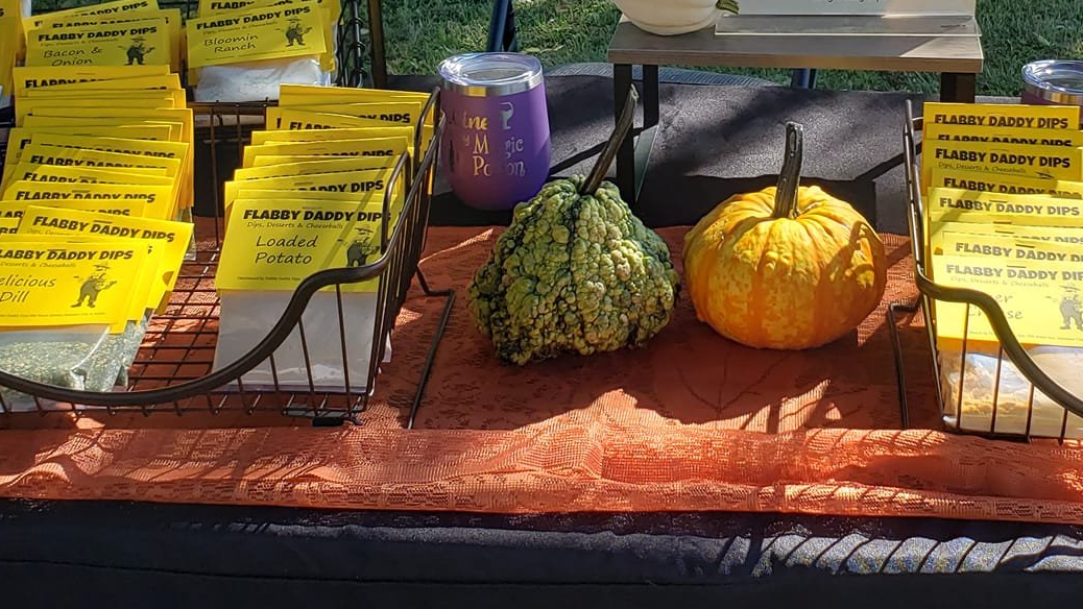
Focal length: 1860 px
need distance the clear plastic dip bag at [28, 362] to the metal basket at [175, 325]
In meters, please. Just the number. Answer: 0.15
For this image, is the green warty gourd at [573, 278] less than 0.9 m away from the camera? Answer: No.
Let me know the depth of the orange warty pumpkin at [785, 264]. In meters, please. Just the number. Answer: 1.35
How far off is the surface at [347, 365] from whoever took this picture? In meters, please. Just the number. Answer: 1.30
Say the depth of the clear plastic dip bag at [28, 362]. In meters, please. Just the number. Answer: 1.27
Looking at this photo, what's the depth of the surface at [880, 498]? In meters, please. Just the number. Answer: 1.21
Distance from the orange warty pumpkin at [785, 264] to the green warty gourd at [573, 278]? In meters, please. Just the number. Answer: 0.15
